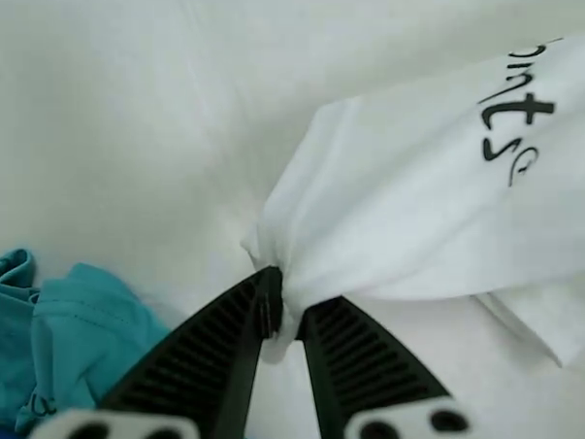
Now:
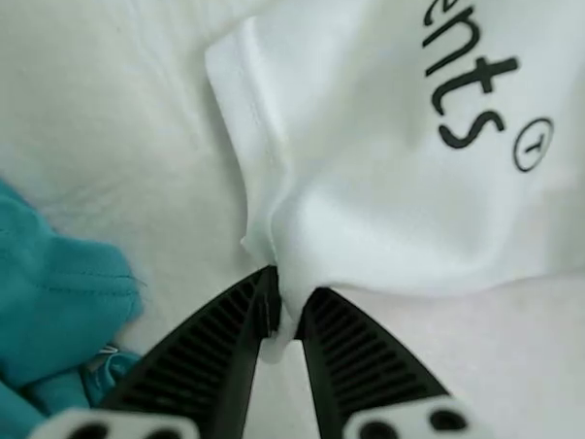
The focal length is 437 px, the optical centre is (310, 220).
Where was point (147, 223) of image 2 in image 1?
hidden
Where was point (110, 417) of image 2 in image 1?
on the gripper
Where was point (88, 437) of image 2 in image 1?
on the gripper
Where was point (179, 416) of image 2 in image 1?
on the gripper
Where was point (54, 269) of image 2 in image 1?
hidden
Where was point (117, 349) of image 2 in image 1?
hidden
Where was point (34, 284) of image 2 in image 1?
hidden
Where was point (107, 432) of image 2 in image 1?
on the gripper
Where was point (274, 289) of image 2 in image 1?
on the gripper
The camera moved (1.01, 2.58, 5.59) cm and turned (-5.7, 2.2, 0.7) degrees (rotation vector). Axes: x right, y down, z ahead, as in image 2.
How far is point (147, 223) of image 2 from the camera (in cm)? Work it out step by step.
Same point in image 1: hidden, so can't triangulate
Estimated depth: about 16.9 cm
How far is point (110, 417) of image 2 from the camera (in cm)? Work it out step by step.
Same point in image 1: it moves with the camera, so can't triangulate
Estimated depth: about 7.3 cm
